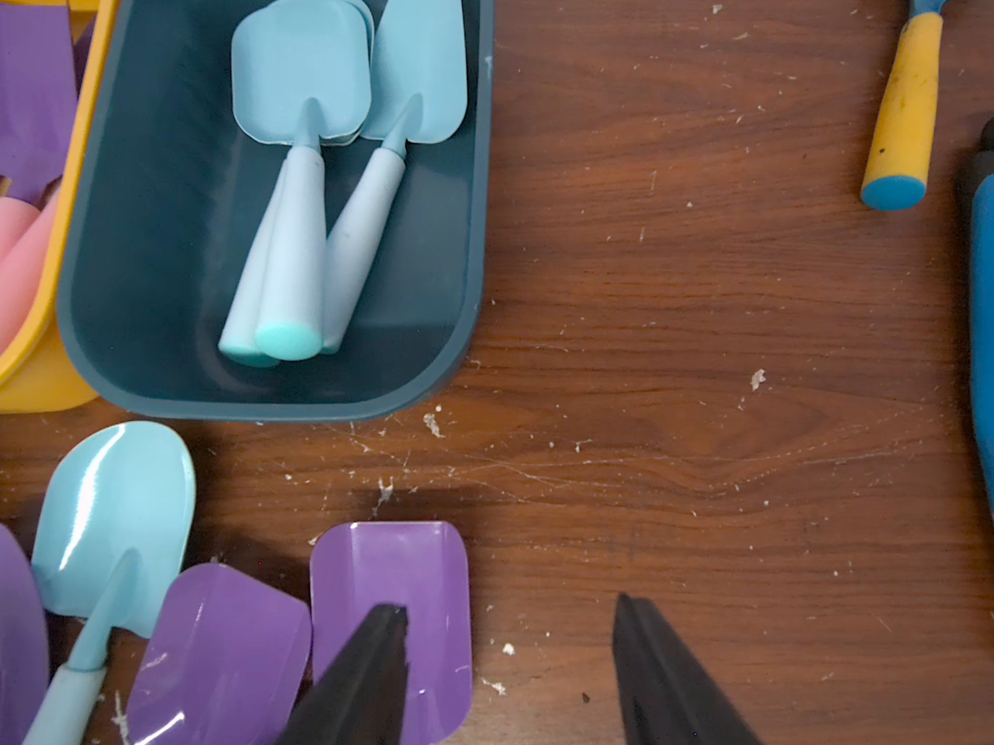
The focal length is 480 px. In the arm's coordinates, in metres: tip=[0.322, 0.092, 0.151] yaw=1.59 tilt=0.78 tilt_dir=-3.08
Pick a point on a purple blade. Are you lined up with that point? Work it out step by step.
Purple blade: pixel (225, 659)
Spot straight below the gripper: (512, 573)
Offset right in the picture ~ -0.123 m
Offset up in the picture ~ -0.032 m
Picture right, in the arm's axes = (cos(yaw), sin(yaw)) = (cos(1.59), sin(1.59)) = (-0.019, 1.000)
Picture up, in the arm's axes = (-sin(yaw), cos(yaw)) = (-1.000, -0.019)
Move = offset right * picture right + offset up * picture up = -0.123 * (-0.019, 1.000) + (-0.032) * (-1.000, -0.019) = (0.034, -0.122) m
Target = tip + move = (0.322, 0.092) + (0.034, -0.122) = (0.356, -0.030) m
Length of the move = sqrt(0.034**2 + (-0.122)**2) = 0.127 m
Lined up (within 0.02 m)? 0.127 >= 0.02, so no
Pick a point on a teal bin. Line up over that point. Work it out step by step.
Teal bin: pixel (177, 175)
Spot straight below the gripper: (512, 573)
Offset right in the picture ~ -0.165 m
Offset up in the picture ~ 0.171 m
Picture right, in the arm's axes = (cos(yaw), sin(yaw)) = (cos(1.59), sin(1.59)) = (-0.019, 1.000)
Picture up, in the arm's axes = (-sin(yaw), cos(yaw)) = (-1.000, -0.019)
Move = offset right * picture right + offset up * picture up = -0.165 * (-0.019, 1.000) + 0.171 * (-1.000, -0.019) = (-0.168, -0.168) m
Target = tip + move = (0.322, 0.092) + (-0.168, -0.168) = (0.154, -0.076) m
Length of the move = sqrt((-0.168)**2 + (-0.168)**2) = 0.238 m
Lined up already (within 0.02 m)? 0.238 >= 0.02, so no
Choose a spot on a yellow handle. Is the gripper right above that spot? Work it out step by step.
Yellow handle: pixel (904, 131)
Spot straight below the gripper: (512, 573)
Offset right in the picture ~ 0.199 m
Offset up in the picture ~ 0.199 m
Picture right, in the arm's axes = (cos(yaw), sin(yaw)) = (cos(1.59), sin(1.59)) = (-0.019, 1.000)
Picture up, in the arm's axes = (-sin(yaw), cos(yaw)) = (-1.000, -0.019)
Move = offset right * picture right + offset up * picture up = 0.199 * (-0.019, 1.000) + 0.199 * (-1.000, -0.019) = (-0.203, 0.195) m
Target = tip + move = (0.322, 0.092) + (-0.203, 0.195) = (0.119, 0.287) m
Length of the move = sqrt((-0.203)**2 + 0.195**2) = 0.281 m
Lined up (within 0.02 m)? 0.281 >= 0.02, so no
